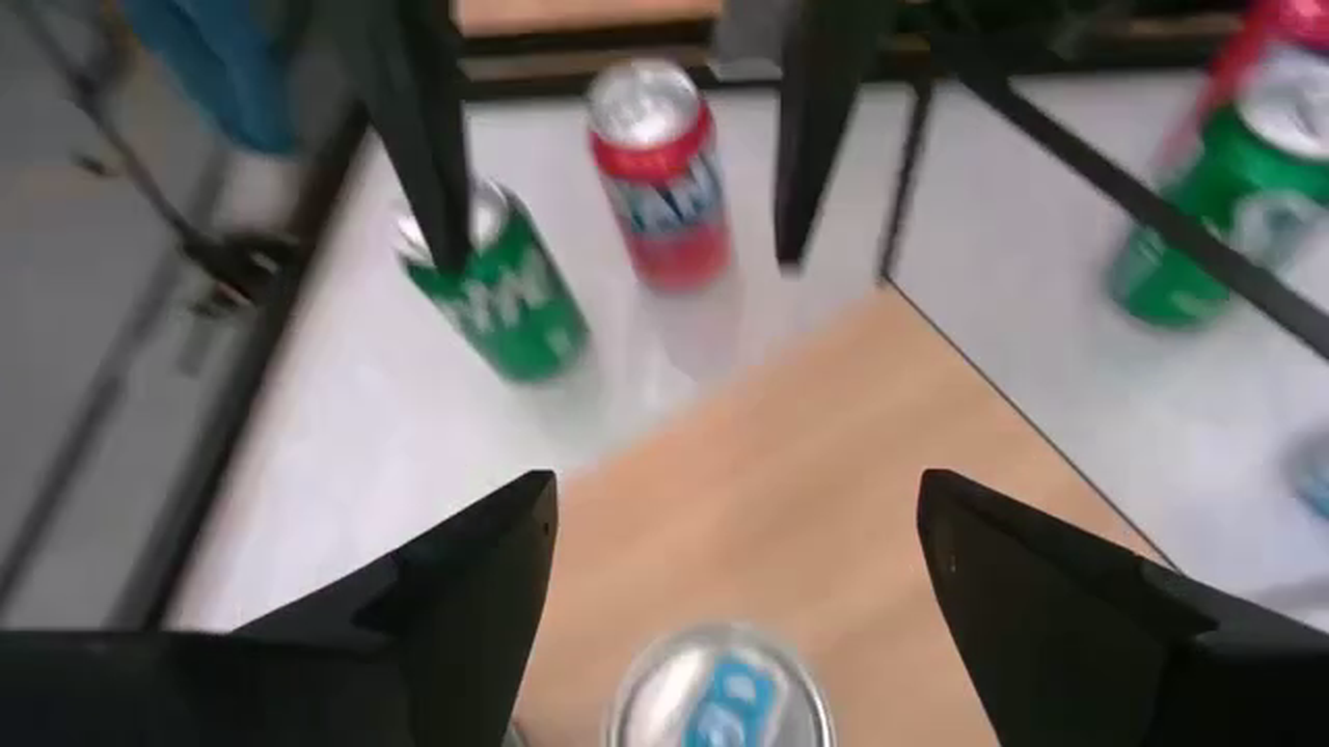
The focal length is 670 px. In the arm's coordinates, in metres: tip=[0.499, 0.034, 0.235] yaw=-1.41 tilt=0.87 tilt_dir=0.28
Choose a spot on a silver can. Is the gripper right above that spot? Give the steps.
Silver can: at (707, 696)
Going straight down, the gripper lands at: (768, 669)
Error right in the picture: about -0.012 m
Error up in the picture: about -0.024 m
Picture right, in the arm's axes = (cos(yaw), sin(yaw)) = (cos(-1.41), sin(-1.41)) = (0.160, -0.987)
Picture up, in the arm's axes = (-sin(yaw), cos(yaw)) = (0.987, 0.160)
Move = error right * picture right + error up * picture up = -0.012 * (0.160, -0.987) + (-0.024) * (0.987, 0.160) = (-0.026, 0.008) m
Goal = tip + move = (0.499, 0.034) + (-0.026, 0.008) = (0.473, 0.042) m
Length of the move = sqrt((-0.026)^2 + 0.008^2) = 0.027 m
Lined up (within 0.02 m)? 0.027 >= 0.02, so no
